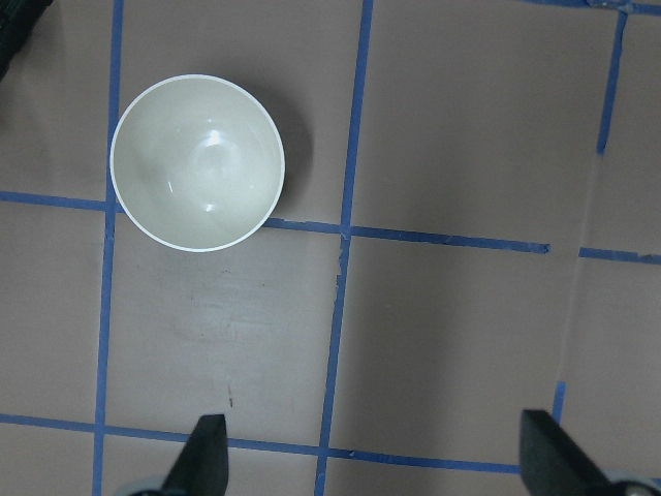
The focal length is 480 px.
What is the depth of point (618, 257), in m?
0.480
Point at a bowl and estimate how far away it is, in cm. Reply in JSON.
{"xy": [198, 155], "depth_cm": 47.2}
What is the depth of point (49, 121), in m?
0.473
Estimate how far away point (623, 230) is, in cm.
47.6
